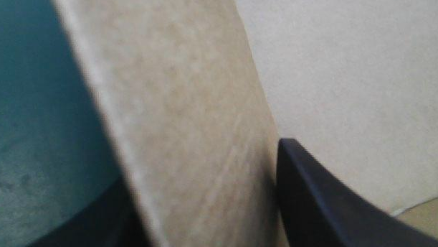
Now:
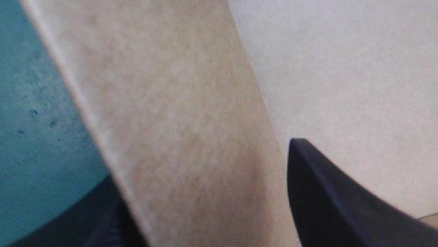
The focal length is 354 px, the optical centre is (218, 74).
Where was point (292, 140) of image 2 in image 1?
on the gripper
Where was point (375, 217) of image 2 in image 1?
on the gripper
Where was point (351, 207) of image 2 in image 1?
on the gripper
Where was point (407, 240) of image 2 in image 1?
on the gripper
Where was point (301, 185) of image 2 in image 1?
on the gripper
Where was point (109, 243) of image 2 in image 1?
on the gripper
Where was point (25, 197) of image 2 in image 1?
out of view
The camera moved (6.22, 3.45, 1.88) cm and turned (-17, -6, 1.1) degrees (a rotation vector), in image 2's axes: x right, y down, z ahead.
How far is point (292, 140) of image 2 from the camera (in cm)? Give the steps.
Same point in image 1: it moves with the camera, so can't triangulate
Depth ~ 11.7 cm
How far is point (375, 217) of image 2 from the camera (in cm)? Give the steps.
Same point in image 1: it moves with the camera, so can't triangulate
Depth ~ 7.2 cm
